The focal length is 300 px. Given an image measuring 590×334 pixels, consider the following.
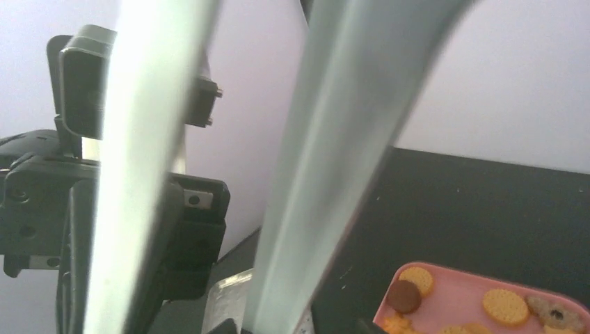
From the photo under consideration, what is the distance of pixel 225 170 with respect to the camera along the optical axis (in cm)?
71.3

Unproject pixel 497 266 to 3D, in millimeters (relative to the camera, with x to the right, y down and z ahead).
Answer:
(290, 139, 419)

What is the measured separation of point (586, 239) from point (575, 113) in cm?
21.3

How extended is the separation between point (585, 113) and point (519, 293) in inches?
12.77

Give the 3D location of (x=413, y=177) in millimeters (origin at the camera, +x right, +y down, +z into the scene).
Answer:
(269, 20, 662)

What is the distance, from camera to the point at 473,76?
1.876ft

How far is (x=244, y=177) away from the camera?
2.457 feet

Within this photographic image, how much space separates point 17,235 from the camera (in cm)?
13.8

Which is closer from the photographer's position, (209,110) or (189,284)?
(209,110)

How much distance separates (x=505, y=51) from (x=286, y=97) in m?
0.466

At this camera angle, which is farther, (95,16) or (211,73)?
(211,73)

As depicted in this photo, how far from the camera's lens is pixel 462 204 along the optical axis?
543 mm

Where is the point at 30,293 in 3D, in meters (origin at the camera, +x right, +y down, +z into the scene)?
(-0.462, 0.223, 0.527)

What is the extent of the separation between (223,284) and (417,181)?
45.3cm

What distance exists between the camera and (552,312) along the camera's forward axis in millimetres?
341

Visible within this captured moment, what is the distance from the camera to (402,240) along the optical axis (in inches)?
20.54

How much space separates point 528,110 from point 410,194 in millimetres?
253

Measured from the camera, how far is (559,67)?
469mm

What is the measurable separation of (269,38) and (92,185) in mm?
676

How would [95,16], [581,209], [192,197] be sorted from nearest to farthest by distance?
1. [192,197]
2. [581,209]
3. [95,16]

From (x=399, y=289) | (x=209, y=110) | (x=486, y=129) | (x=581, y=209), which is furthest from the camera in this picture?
(x=486, y=129)

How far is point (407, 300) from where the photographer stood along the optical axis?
1.314 ft

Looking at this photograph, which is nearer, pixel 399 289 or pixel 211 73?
pixel 399 289
